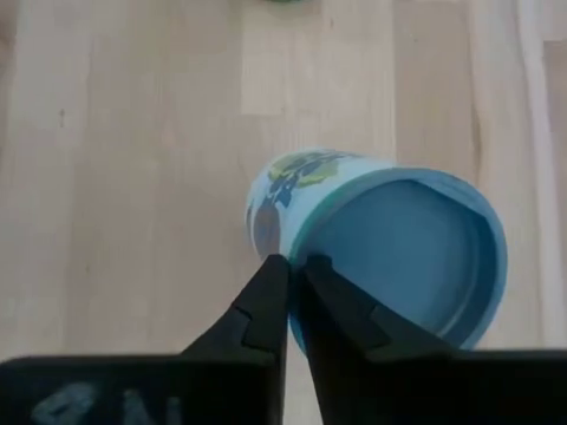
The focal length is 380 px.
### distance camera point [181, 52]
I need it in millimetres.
232 mm.

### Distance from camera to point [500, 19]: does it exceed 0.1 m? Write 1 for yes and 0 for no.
1

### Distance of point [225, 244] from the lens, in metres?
0.217 m.

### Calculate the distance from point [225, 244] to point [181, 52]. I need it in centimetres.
12.3 cm.

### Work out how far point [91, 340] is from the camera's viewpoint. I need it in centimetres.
20.5 cm.

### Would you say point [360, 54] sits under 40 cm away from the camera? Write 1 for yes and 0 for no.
1

